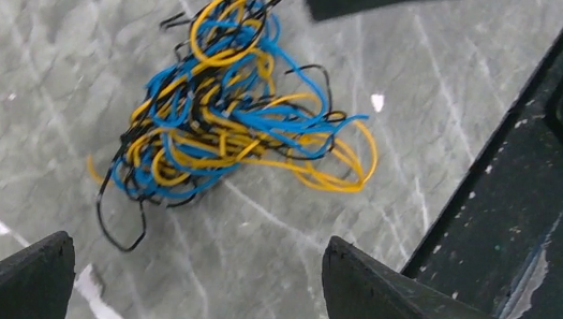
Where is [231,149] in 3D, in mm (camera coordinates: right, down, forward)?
(-21, -4, 192)

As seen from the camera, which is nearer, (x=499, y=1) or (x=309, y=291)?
(x=309, y=291)

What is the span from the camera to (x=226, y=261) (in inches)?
8.63

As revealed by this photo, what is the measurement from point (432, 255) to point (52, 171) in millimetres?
209

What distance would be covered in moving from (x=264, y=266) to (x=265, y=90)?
0.085m

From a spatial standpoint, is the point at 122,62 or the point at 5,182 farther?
the point at 122,62

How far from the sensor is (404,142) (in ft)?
0.894

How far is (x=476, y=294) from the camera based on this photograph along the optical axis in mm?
286

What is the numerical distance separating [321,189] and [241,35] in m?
0.092

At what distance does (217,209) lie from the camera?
219 mm

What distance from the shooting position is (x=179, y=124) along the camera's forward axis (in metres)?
0.179

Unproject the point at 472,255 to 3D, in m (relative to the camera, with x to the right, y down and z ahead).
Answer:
(0.111, 0.057, 0.287)

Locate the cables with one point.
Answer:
(235, 122)

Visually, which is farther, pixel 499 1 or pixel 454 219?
pixel 499 1

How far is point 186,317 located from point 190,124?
0.092 m

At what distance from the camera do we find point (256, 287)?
0.739 ft

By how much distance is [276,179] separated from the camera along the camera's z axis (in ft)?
0.770

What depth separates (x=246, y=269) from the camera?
0.732 ft
